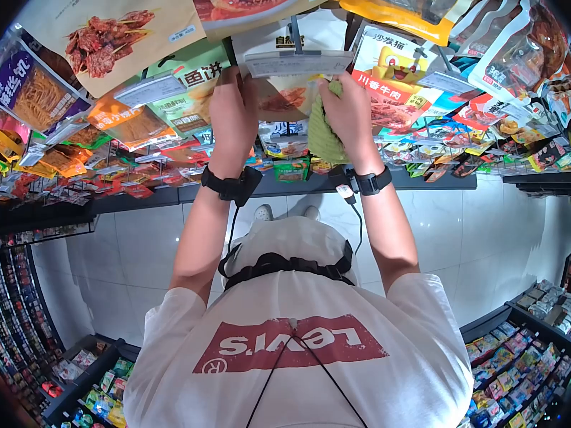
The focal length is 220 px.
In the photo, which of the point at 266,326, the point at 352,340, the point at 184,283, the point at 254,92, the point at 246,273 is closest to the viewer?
the point at 352,340

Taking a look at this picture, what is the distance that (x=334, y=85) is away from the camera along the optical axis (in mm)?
299

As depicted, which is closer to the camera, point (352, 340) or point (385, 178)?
point (352, 340)

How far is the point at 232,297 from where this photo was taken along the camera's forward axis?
324 millimetres

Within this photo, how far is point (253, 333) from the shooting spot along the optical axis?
236 millimetres

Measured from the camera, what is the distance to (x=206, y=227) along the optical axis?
343mm

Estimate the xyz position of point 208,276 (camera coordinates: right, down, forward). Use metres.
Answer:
(-0.144, 0.116, 0.378)

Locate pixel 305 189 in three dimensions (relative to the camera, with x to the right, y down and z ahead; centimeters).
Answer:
(12.8, -15.7, 138.7)

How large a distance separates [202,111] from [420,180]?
1490 mm

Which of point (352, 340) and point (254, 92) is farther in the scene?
point (254, 92)

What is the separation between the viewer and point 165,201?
1.49m

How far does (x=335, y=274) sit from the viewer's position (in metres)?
0.42

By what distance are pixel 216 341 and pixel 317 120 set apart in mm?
377

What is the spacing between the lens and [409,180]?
1.37 metres

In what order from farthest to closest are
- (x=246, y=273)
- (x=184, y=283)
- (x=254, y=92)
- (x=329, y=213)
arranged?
1. (x=329, y=213)
2. (x=246, y=273)
3. (x=184, y=283)
4. (x=254, y=92)

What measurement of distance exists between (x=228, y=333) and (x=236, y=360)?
0.05 meters

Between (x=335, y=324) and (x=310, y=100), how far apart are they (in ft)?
1.19

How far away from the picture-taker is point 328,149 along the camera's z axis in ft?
1.33

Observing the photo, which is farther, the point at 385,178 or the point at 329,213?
the point at 329,213

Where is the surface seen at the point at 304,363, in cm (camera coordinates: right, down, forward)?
(2.0, 15.3, 18.6)

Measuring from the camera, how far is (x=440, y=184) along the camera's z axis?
4.191 ft

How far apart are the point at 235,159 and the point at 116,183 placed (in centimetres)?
116.7

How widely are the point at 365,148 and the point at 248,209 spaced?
4.237 ft
